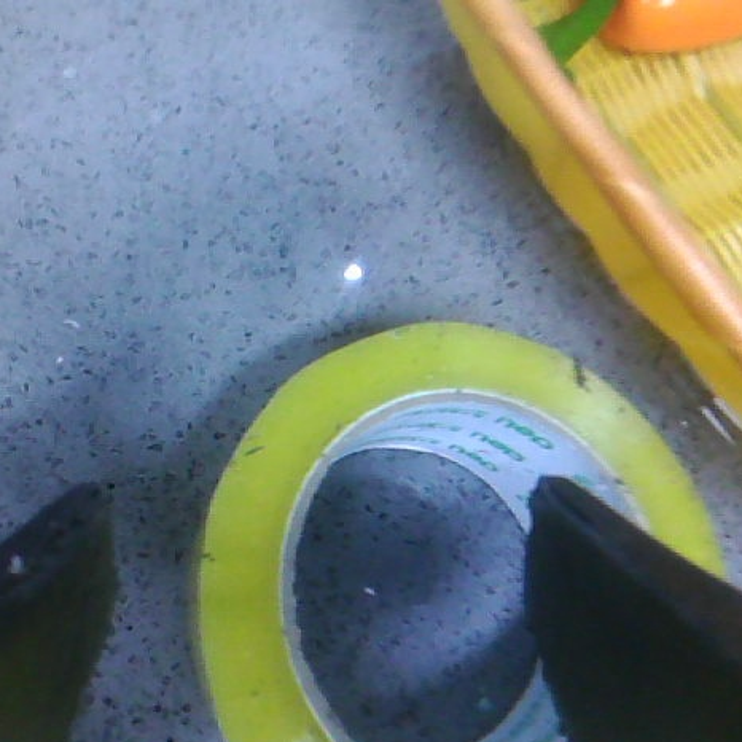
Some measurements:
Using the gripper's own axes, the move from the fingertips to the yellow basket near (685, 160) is 11.6 cm to the right, 4.1 cm up and 15.1 cm forward.
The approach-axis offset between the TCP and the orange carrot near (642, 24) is 15.6 cm.
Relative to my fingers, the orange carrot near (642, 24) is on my right.
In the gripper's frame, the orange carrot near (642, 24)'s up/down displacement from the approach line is 8.0 cm up.
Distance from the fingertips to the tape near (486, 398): 7.0 cm.
